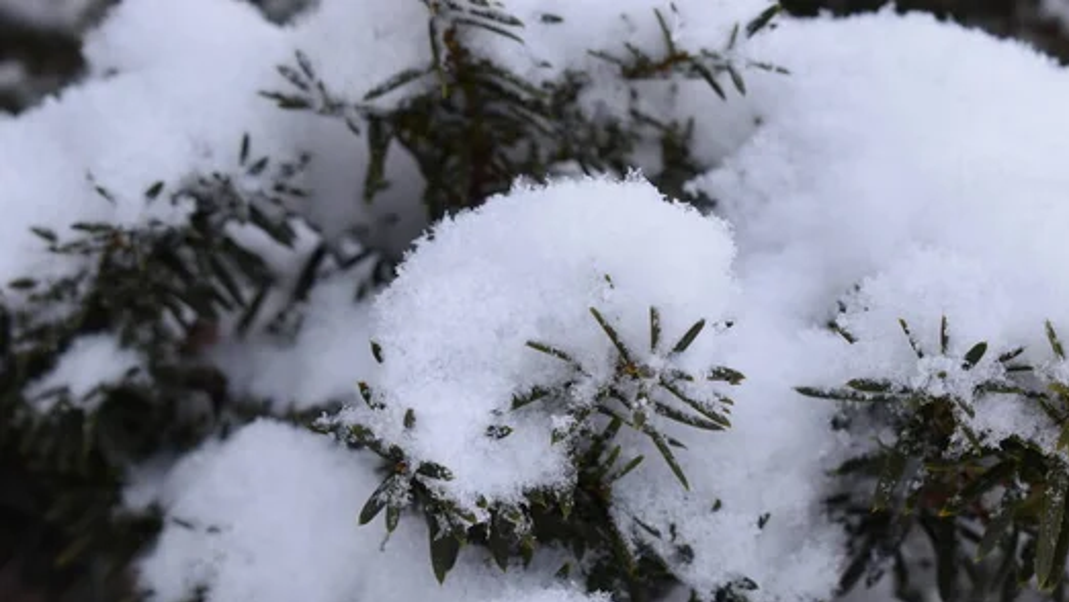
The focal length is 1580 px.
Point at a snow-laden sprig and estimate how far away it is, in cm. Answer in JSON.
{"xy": [1039, 478], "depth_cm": 30.4}
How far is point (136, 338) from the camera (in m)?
0.393
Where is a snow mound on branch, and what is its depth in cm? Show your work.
Location: (551, 306)
Edges: (412, 252), (838, 555)
Size in pixels = sqrt((838 - 412)^2 + (555 - 252)^2) = 523 px
Actual size: about 10.2 cm
Distance = focal length * actual size / size in pixels = 1580 * 10.2 / 523 = 30.8 cm
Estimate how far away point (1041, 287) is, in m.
0.319
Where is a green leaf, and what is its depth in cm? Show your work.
Location: (1053, 529)
Edges: (1045, 588), (1059, 465)
Size in pixels = sqrt((1059 - 1045)^2 + (588 - 465)^2) = 124 px
Actual size: about 2.3 cm
Distance = focal length * actual size / size in pixels = 1580 * 2.3 / 124 = 29.3 cm
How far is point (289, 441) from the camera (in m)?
0.375
